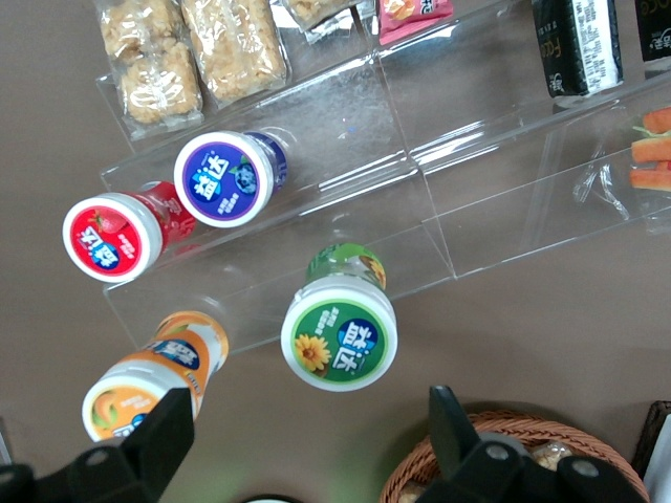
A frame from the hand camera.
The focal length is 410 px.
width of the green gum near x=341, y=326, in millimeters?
Looks like 54 mm.
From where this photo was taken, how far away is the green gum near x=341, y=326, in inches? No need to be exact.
It's about 7 in away.
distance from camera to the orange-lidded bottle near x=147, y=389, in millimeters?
Around 202 mm.
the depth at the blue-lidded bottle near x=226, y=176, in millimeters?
Maybe 230 mm.
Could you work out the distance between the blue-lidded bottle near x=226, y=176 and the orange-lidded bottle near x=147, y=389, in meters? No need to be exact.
My estimate is 0.12 m.
